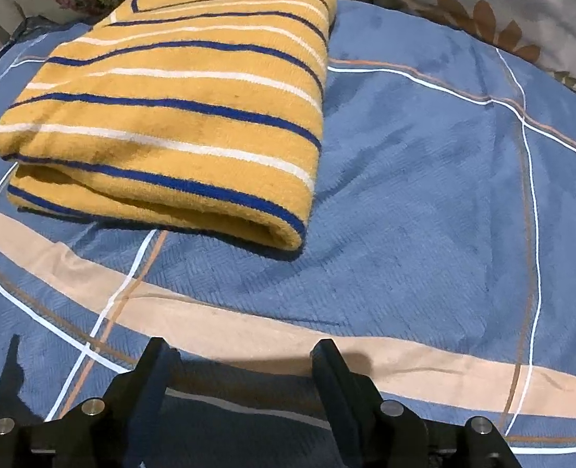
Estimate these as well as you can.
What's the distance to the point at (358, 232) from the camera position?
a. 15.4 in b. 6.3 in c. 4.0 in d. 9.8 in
b
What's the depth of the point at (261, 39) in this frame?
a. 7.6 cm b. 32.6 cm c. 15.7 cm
c
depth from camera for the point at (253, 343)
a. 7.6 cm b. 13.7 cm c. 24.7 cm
b
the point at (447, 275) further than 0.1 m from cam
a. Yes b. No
a
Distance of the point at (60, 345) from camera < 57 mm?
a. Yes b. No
b
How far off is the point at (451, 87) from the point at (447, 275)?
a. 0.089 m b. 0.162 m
b
